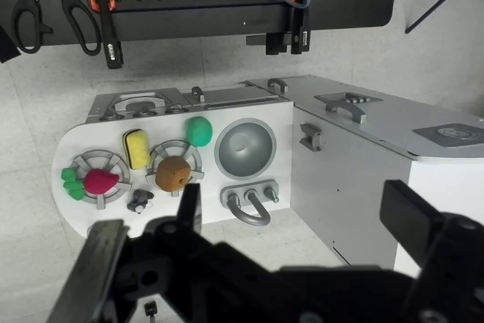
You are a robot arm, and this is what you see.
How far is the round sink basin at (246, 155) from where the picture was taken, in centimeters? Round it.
86 centimeters
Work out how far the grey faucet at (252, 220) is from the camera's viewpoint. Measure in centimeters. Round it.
80 centimeters
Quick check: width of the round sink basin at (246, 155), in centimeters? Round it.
16 centimeters
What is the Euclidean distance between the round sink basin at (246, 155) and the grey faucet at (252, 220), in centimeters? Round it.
17 centimeters
